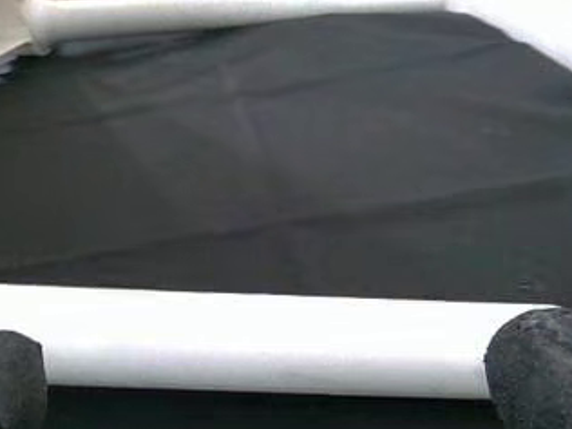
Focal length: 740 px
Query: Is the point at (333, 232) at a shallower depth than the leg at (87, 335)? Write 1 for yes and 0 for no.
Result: 0
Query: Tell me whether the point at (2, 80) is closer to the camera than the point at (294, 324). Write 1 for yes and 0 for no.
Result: 0
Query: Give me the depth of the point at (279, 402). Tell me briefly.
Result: Close to 226 millimetres.
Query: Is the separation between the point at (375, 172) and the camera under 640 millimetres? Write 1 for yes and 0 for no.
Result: 1
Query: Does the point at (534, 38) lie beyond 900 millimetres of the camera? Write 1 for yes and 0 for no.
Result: 0
